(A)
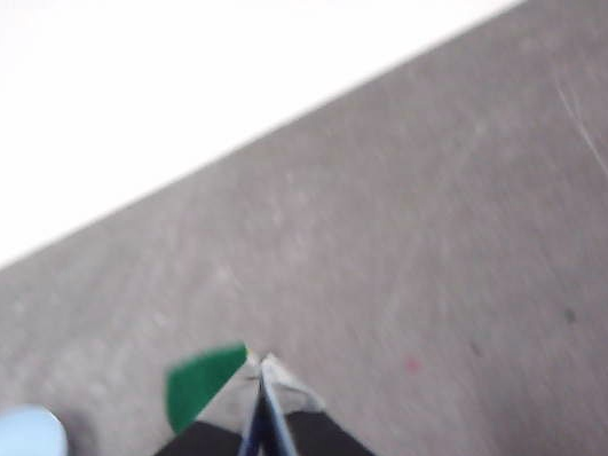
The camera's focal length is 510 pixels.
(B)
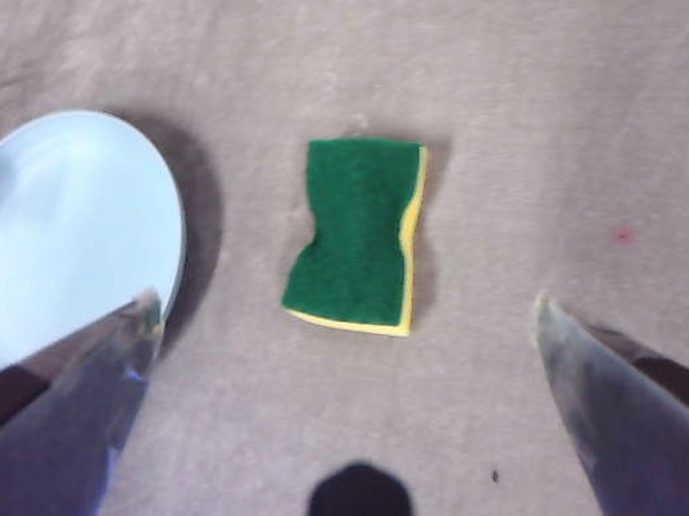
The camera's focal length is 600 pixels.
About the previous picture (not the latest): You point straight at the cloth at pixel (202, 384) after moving 4.0cm left and 12.2cm down.
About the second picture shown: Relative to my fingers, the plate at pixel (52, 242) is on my left.
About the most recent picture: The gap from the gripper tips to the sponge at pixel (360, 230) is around 18.0cm.
